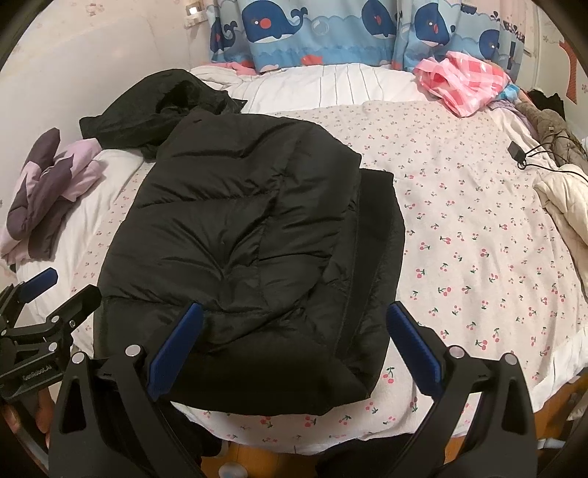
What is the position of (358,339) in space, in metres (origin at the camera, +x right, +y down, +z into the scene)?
(0.048, 0.073, 0.147)

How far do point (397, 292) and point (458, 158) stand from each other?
13.80 inches

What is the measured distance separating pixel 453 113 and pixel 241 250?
75.7 cm

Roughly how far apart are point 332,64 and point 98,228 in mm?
1077

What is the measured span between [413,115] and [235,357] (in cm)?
67.2

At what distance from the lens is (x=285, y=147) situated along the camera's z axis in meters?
0.177

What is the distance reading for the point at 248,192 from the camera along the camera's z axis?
0.174 m

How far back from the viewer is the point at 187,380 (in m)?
0.115

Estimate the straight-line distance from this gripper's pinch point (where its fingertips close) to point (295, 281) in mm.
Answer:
23

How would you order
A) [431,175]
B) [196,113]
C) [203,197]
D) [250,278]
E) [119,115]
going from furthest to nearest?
[119,115] → [431,175] → [196,113] → [203,197] → [250,278]

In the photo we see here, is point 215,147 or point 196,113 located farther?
point 196,113

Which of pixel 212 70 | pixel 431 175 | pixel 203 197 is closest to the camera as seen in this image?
pixel 203 197

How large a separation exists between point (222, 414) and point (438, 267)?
1.028ft

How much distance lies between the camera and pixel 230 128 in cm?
21.0

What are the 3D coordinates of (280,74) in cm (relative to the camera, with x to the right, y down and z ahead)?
(-4.8, -68.9, 77.3)

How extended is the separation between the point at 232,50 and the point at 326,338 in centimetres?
124.0

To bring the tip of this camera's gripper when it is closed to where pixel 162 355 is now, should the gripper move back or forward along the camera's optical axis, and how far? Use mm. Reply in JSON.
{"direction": "back", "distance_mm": 65}

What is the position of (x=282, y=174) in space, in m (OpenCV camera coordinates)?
(-0.007, -0.049, 0.169)

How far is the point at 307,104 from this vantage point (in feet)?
2.042

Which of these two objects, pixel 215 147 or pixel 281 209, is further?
pixel 215 147

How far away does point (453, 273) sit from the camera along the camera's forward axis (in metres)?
0.232

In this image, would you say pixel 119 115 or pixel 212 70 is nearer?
pixel 119 115

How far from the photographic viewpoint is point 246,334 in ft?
0.428

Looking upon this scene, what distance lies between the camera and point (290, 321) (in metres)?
0.140

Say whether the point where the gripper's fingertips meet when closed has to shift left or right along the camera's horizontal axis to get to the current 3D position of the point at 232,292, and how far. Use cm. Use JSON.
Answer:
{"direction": "left", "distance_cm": 4.0}

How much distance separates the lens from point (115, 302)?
131mm

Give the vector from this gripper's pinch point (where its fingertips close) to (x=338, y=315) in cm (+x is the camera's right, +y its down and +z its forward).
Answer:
(3.1, 1.7, 2.1)
